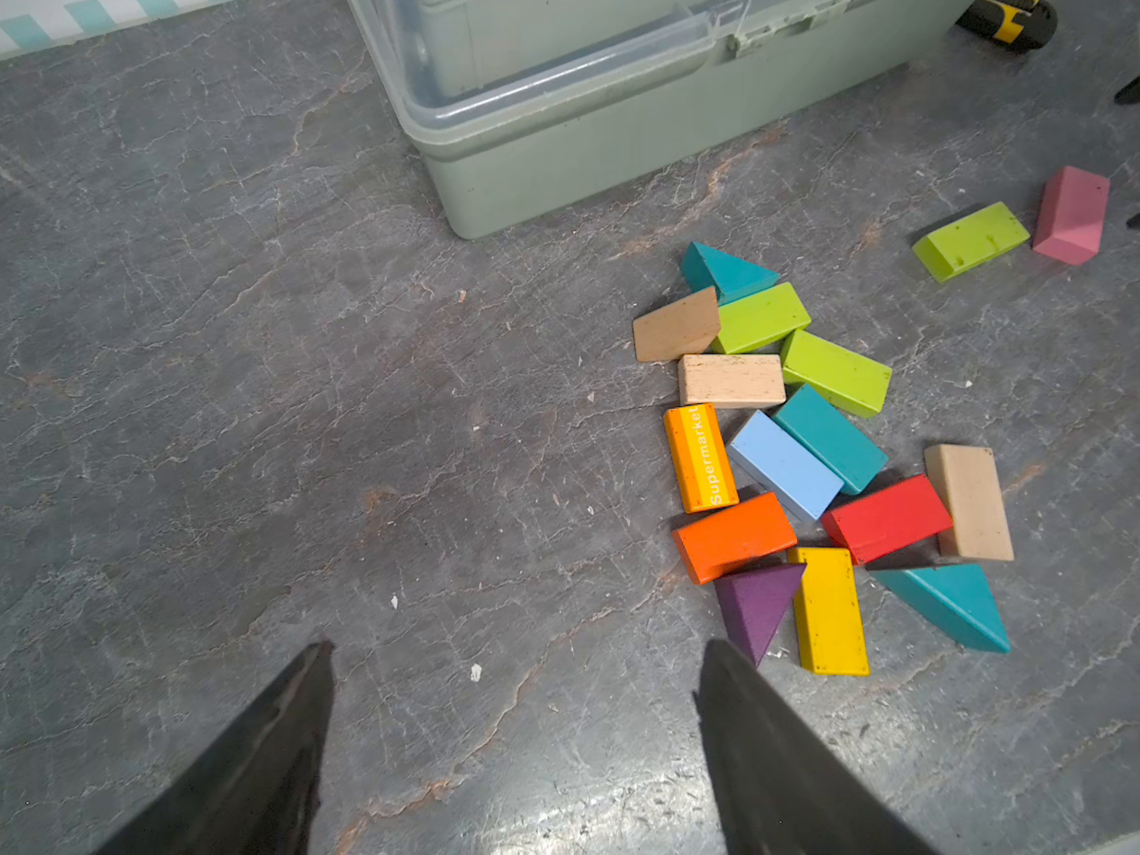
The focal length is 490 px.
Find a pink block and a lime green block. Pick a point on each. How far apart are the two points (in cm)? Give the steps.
Pink block: at (1079, 192), depth ~ 33.0 cm
Lime green block: at (845, 375), depth ~ 30.0 cm
Difference in the image plane ~ 21.4 cm
Depth difference = 33.0 - 30.0 = 3.0 cm
Total distance = sqrt(difference in the image plane**2 + depth difference**2) = sqrt(21.4**2 + 3.0**2) = 21.6 cm
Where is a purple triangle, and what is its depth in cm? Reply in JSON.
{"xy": [752, 594], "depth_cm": 25.3}
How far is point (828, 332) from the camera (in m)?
0.325
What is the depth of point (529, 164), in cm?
29.2
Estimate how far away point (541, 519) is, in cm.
29.7
